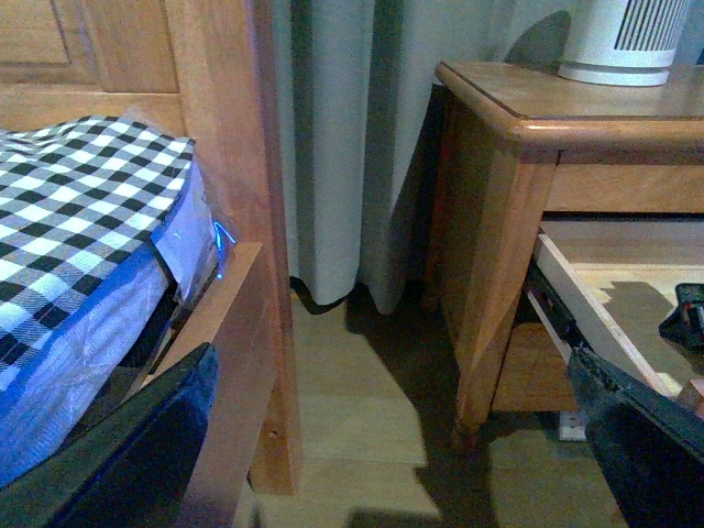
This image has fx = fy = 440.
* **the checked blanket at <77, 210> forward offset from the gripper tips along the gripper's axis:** 0.146 m
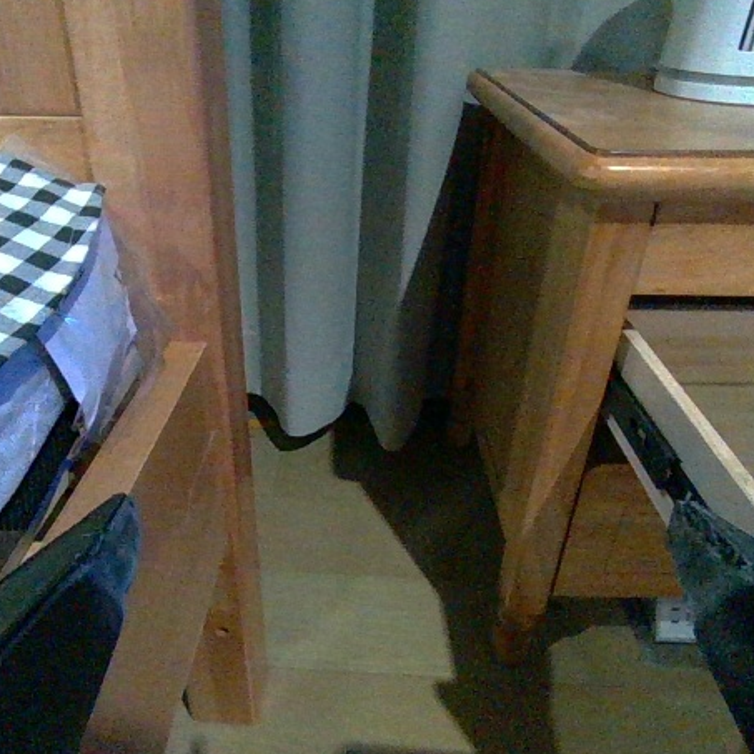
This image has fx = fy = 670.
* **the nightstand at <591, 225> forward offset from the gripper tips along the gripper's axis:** 0.311 m
